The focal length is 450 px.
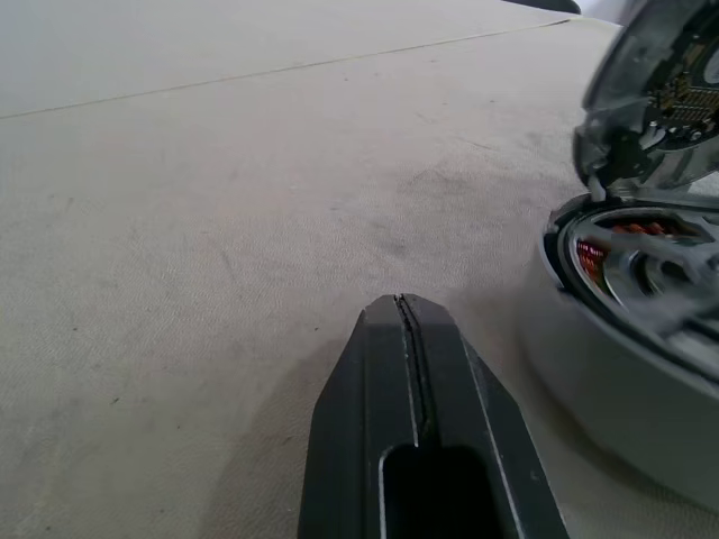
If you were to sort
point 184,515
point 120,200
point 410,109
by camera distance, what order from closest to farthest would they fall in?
point 184,515 < point 120,200 < point 410,109

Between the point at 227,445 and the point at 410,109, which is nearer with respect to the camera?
the point at 227,445

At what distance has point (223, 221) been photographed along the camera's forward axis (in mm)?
137

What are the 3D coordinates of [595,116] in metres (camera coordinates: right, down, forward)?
(0.058, -0.038, 0.109)

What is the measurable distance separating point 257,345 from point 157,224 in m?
0.059

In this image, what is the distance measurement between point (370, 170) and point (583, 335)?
0.107m

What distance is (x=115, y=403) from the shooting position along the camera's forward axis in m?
0.089

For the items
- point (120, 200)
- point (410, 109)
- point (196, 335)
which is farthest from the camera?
point (410, 109)

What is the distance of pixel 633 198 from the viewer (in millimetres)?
122

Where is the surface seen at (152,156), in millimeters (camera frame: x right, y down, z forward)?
(-78, -43, 165)

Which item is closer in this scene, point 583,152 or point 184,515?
point 184,515

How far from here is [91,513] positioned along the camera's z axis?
0.074m

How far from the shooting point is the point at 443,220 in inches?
5.76

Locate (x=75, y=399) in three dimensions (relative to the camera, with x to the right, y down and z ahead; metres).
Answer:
(-0.058, 0.026, 0.089)

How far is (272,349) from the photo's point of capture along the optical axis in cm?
10.1

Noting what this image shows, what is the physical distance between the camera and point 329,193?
15.4 cm

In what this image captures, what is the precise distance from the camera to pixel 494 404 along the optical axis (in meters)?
0.063

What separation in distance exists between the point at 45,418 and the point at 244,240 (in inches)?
2.56

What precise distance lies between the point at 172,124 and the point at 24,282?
10.1 centimetres

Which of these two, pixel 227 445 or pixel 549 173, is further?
pixel 549 173

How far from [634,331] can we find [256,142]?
0.151 metres

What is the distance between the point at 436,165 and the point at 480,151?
0.087ft

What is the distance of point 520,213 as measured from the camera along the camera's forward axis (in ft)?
0.506
